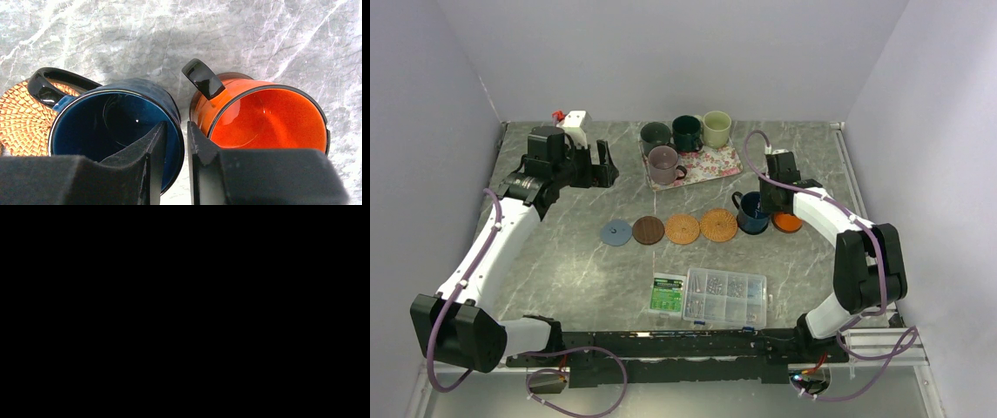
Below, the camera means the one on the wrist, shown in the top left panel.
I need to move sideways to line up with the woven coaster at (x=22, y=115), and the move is 167 millimeters left.
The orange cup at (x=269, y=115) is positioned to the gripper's right.
